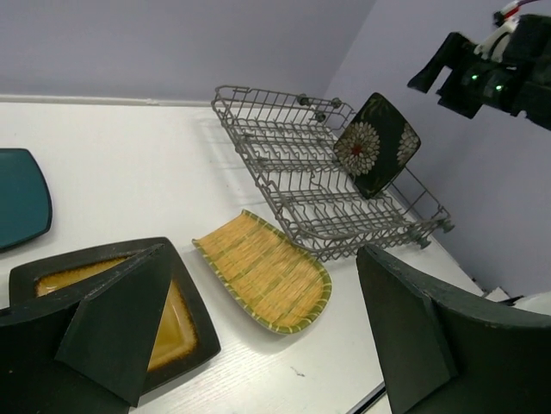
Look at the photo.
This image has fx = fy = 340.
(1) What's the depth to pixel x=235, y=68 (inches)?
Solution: 32.9
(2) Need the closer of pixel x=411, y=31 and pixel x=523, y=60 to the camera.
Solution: pixel x=523, y=60
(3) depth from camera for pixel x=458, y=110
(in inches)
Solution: 22.0
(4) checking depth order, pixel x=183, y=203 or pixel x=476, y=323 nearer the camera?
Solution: pixel x=476, y=323
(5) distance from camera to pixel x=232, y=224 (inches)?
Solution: 22.1
